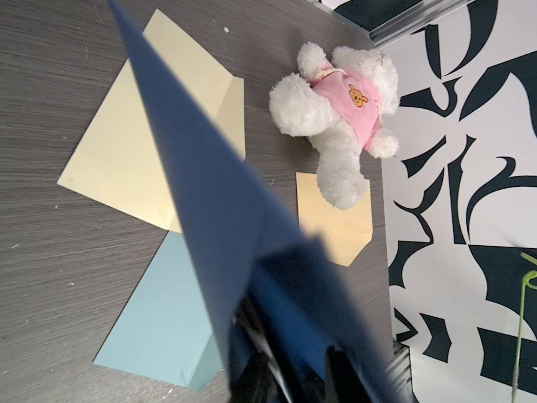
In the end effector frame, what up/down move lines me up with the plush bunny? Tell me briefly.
3.3 centimeters up.
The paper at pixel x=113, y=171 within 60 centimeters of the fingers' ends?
Yes
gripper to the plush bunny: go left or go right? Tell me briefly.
Right for the plush bunny.
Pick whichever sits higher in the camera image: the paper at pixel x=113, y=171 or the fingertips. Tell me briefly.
In the camera image, the paper at pixel x=113, y=171 appears higher than the fingertips.
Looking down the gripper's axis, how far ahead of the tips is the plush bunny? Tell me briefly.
37.0 centimeters more.
